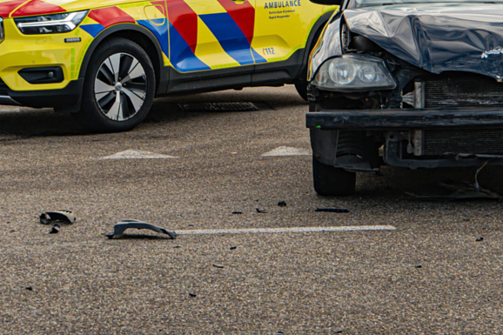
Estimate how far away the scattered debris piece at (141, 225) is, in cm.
474.2
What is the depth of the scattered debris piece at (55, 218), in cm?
499.2
